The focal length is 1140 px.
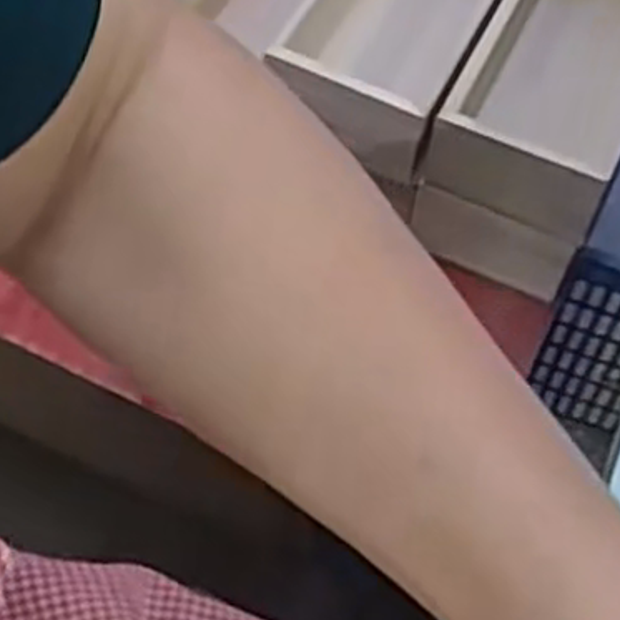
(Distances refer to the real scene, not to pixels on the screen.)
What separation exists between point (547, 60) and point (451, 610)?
1.850ft

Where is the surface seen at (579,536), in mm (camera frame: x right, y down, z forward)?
(61, 51, 258)

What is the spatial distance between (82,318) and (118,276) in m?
0.02

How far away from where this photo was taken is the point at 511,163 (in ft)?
2.08

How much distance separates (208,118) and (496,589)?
0.13m

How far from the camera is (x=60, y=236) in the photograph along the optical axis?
27.3 cm

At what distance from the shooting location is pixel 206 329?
269 mm

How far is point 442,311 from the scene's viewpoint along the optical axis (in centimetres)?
27.3

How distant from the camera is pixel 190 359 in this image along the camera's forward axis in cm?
27.3

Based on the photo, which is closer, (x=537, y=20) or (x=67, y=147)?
(x=67, y=147)

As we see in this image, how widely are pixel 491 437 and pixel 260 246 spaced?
70 mm

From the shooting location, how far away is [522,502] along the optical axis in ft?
0.85

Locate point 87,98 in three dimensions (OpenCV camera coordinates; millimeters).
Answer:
(-50, -48, 258)

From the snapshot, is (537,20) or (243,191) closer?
(243,191)

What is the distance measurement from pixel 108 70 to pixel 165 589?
0.23 meters

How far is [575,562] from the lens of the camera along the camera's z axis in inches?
10.04

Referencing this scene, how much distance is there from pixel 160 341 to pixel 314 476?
49 millimetres

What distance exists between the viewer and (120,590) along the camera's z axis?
0.41 m

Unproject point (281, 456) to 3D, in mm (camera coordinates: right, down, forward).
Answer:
(-7, 35, 274)

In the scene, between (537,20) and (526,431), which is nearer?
(526,431)

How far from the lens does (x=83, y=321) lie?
28.4cm
